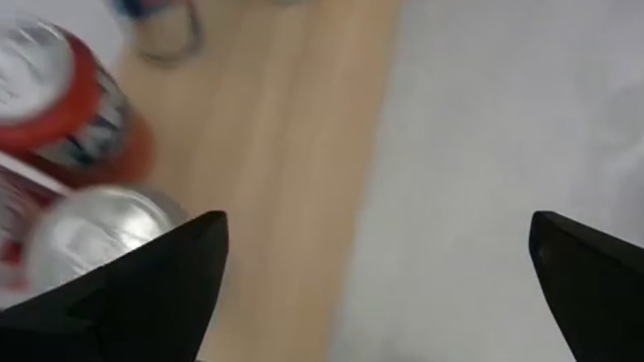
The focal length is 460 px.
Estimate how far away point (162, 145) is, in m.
0.32
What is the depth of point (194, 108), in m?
0.33
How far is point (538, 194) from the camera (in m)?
0.38
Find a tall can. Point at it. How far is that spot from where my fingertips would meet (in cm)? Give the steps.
Where the fingertips would meet: pixel (375, 230), depth ≈ 11.0 cm
Tall can: pixel (35, 98), depth ≈ 19.5 cm
Forward = object depth − fingertip depth = 19.5 − 11.0 = 8.5 cm
Right of the fingertips ≈ -13.9 cm
Down from the fingertips ≈ -4.2 cm
Distance = √(forward² + right² + down²) = √(8.5² + (-13.9)² + (-4.2)²) = 16.8 cm
